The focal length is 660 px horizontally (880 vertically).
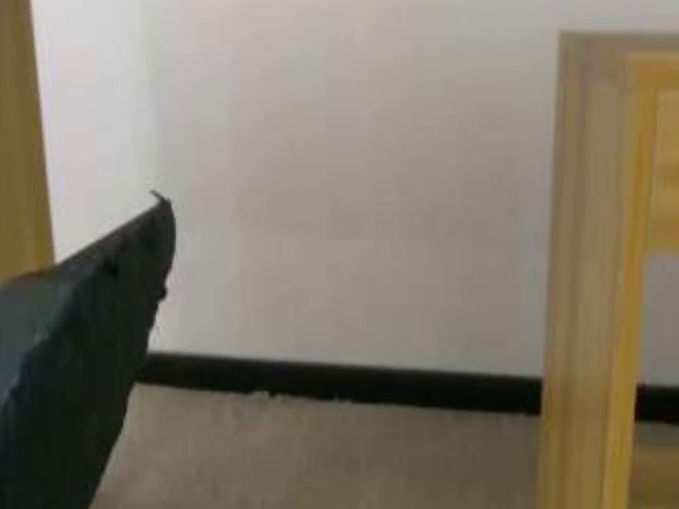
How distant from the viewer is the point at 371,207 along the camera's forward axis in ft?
3.543

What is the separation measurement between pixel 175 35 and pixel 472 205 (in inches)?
20.67

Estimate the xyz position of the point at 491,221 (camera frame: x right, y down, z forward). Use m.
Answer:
(0.245, -0.040, 1.042)

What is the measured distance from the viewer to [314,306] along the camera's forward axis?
44.84 inches

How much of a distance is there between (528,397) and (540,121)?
1.135 ft

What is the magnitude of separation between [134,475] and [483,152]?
644 mm

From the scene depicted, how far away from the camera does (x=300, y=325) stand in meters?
1.152

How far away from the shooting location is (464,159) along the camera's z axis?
1.030m

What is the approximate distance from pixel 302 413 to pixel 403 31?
19.79 inches

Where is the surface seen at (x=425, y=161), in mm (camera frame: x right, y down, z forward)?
(139, -111, 1045)

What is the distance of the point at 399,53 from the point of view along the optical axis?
1.016m

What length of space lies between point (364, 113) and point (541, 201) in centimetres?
29.9

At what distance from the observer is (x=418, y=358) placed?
1.116m

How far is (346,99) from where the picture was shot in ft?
3.449

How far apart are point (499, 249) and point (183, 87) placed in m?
0.556

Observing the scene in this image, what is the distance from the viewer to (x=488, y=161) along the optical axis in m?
1.023

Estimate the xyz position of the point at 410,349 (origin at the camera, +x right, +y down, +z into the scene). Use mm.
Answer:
(122, 121, 1116)

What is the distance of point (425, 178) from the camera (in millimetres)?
1050
